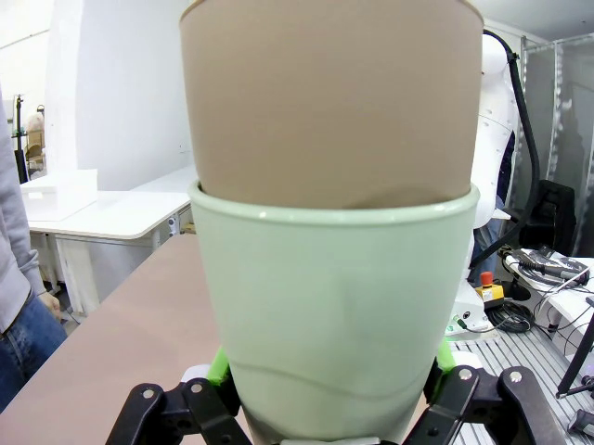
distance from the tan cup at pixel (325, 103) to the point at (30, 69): 334.8 centimetres
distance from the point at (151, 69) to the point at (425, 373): 287.4 centimetres
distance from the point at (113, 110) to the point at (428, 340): 236.2 centimetres
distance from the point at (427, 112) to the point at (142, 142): 273.3 centimetres
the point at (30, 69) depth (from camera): 202.9 centimetres
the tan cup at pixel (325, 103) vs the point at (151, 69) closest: The tan cup at pixel (325, 103)
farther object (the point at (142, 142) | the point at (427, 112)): The point at (142, 142)
